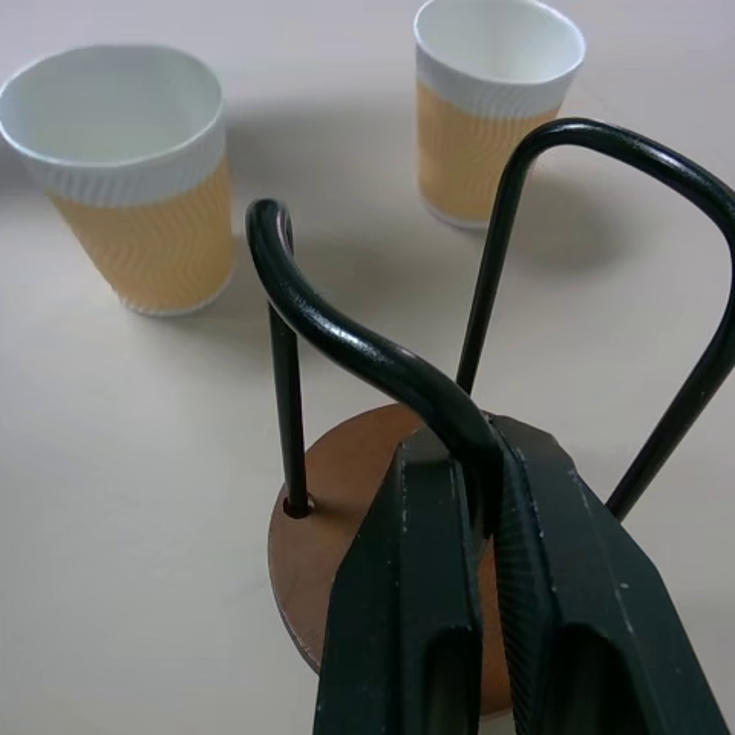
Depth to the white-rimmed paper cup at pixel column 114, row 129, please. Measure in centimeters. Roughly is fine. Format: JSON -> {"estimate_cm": 24}
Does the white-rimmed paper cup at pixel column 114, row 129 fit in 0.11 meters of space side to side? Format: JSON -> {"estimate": true}
